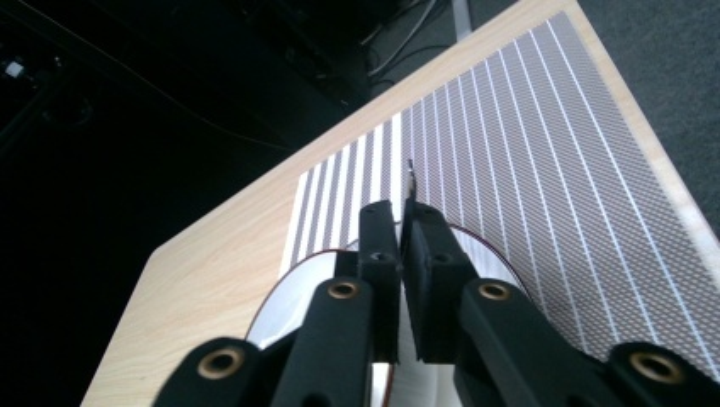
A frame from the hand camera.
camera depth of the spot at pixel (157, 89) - 1.33 m.
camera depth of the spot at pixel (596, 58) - 0.23 m.
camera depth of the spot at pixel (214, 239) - 0.54 m.
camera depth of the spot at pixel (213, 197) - 1.51 m.
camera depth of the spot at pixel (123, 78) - 1.24 m.
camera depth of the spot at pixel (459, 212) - 0.25 m.
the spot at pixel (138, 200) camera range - 1.30 m.
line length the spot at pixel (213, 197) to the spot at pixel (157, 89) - 0.45 m.
